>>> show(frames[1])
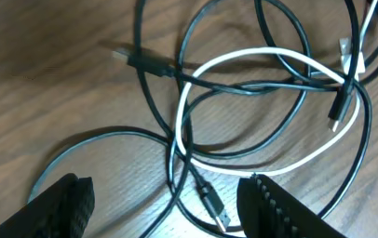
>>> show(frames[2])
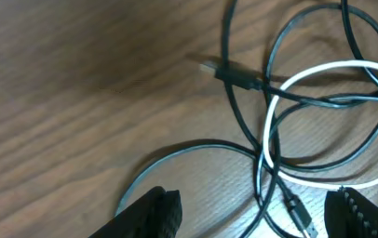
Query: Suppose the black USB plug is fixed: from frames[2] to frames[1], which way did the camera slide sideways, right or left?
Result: right
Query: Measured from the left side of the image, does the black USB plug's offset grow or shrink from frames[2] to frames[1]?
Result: shrink
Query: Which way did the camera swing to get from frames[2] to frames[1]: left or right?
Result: right
